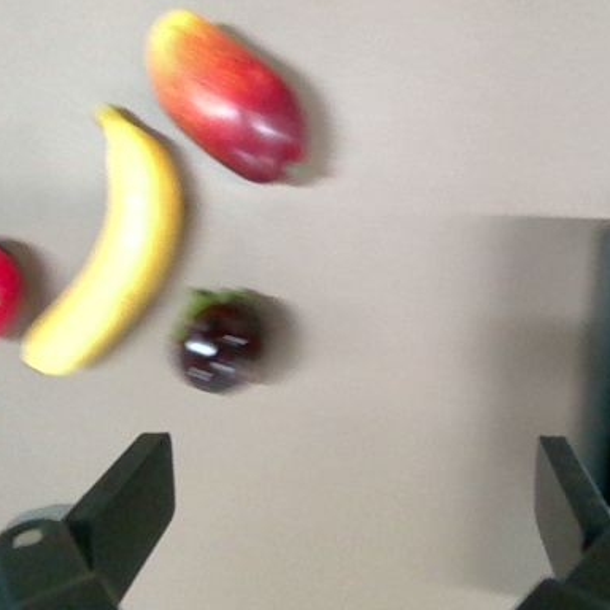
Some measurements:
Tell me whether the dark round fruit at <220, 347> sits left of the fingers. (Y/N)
Y.
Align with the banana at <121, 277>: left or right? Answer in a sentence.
For alignment with the banana at <121, 277>, the direction of travel is left.
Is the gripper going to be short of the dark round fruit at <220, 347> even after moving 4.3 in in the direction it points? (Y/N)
Y.
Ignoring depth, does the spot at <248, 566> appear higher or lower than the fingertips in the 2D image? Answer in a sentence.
In the 2D image, the spot at <248, 566> appears lower than the fingertips.
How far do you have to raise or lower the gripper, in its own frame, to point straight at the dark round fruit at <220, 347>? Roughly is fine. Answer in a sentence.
The up/down move of the end effector in its own frame that lines it up with the dark round fruit at <220, 347> is 2 cm down.
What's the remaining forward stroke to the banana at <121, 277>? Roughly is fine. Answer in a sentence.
The approach-axis offset between the TCP and the banana at <121, 277> is 23 cm.
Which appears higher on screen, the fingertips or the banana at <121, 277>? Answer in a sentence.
In the photo, the banana at <121, 277> appears higher than the fingertips.
